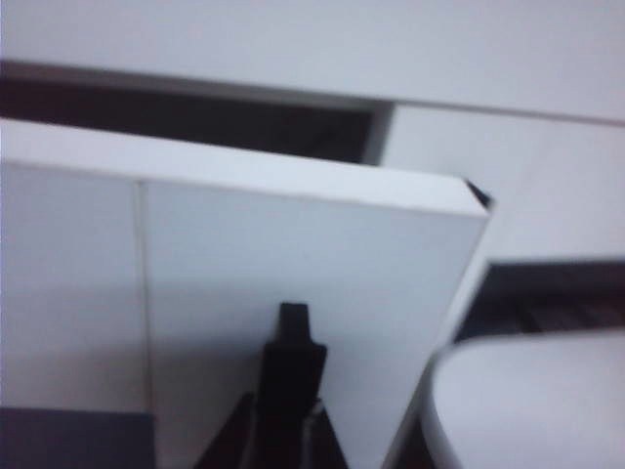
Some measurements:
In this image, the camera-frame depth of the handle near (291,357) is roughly 3.4 inches.
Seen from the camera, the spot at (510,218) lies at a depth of 8.2 inches.
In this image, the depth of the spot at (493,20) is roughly 5.7 inches.
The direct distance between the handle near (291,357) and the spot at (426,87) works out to 4.3 inches.
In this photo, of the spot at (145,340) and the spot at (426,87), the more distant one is the spot at (426,87).
